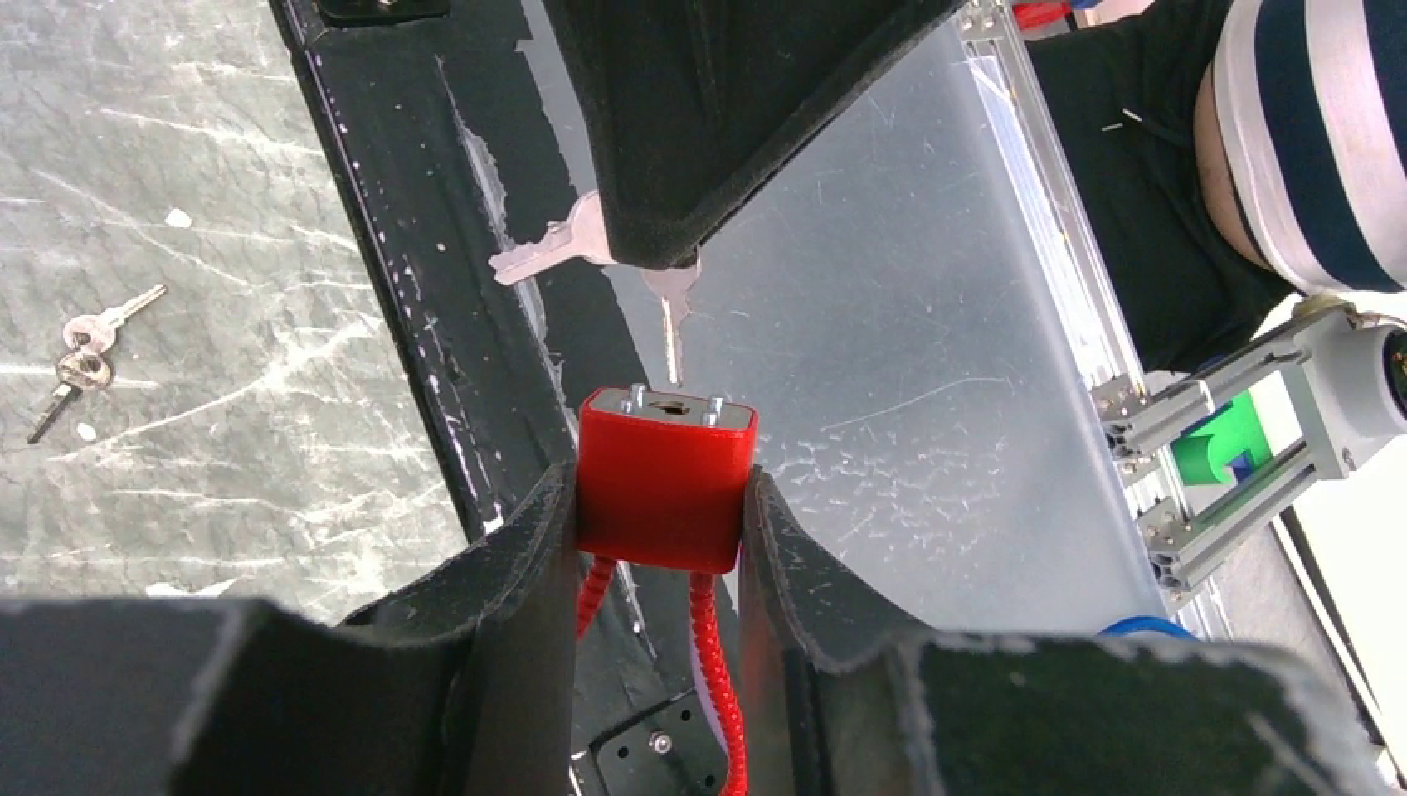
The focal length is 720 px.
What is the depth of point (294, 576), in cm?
33.9
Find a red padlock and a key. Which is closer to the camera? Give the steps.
Red padlock: at (666, 443), depth ≈ 13.0 cm
Key: at (90, 332), depth ≈ 31.8 cm
Compare the depths: 13.0 < 31.8
Closer: red padlock
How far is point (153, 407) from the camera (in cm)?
32.5
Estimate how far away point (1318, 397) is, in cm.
70.3
